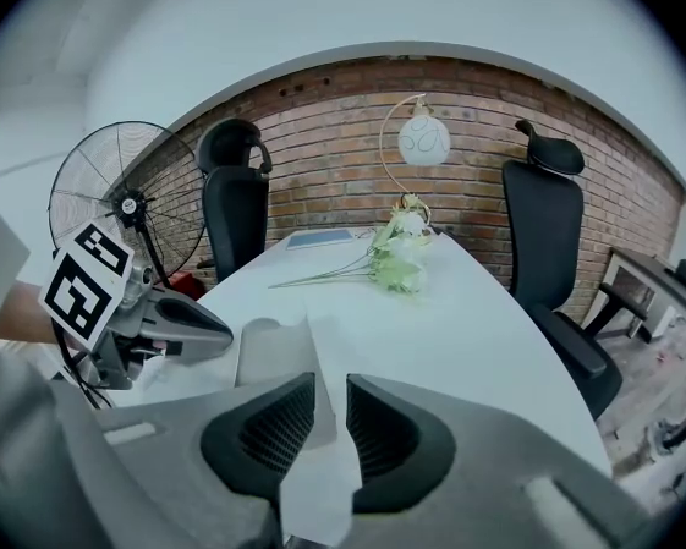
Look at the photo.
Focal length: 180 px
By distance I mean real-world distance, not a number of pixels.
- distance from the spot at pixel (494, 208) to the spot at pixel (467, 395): 83.3 cm
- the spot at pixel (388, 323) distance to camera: 24.0 cm
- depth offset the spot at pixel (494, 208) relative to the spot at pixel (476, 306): 40.0 cm
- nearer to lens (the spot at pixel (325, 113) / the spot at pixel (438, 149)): the spot at pixel (438, 149)
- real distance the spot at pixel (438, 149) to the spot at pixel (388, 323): 42.1 cm
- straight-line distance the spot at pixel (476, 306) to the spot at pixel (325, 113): 83.8 cm
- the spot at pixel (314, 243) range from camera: 57.7 cm
